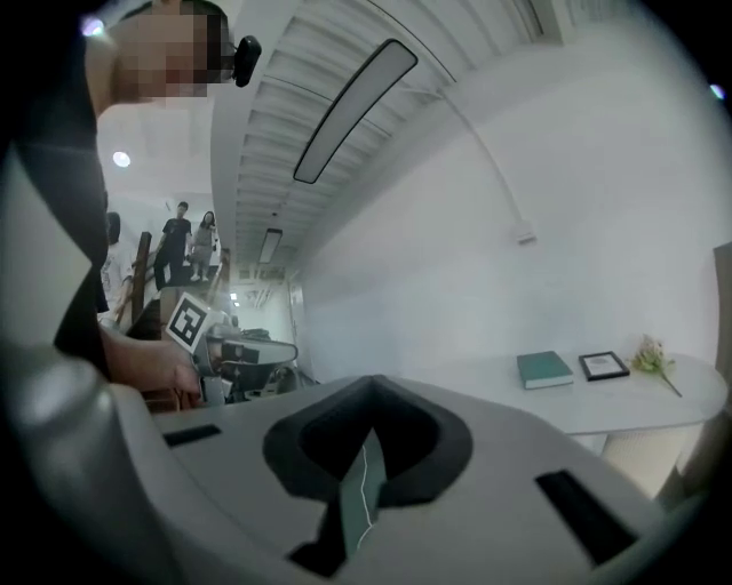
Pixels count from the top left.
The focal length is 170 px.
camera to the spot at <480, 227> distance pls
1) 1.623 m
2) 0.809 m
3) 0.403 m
2
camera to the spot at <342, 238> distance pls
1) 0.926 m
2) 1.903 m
2
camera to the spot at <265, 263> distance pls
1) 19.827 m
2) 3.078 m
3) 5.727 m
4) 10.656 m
2
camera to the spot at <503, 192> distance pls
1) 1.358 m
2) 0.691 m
2
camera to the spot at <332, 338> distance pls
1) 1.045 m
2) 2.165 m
2
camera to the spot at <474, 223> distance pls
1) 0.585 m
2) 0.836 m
2
